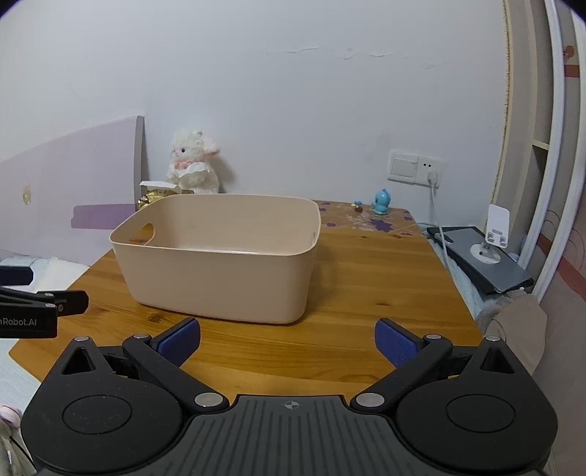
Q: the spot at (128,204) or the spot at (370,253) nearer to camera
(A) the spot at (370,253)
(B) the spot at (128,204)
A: (A)
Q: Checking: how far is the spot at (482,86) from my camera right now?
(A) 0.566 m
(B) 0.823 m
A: (A)
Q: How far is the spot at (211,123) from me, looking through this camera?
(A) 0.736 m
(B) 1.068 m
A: (A)
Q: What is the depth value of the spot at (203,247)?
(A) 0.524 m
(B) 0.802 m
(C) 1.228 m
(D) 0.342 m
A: (A)
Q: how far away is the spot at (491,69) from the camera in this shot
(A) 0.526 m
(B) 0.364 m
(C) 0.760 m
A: (A)
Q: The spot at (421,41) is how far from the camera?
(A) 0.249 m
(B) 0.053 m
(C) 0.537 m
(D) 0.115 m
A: (C)
